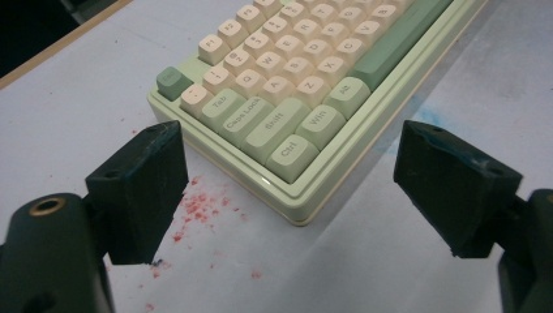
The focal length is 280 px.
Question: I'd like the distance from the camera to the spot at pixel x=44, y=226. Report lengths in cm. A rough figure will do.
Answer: approximately 6 cm

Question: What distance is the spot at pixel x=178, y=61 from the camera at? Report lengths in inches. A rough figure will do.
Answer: approximately 10 in

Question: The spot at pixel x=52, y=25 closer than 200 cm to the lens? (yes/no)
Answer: yes

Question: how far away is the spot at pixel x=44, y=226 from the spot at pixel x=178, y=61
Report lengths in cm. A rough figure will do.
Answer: approximately 23 cm

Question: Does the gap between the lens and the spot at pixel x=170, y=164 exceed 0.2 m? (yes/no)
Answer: no

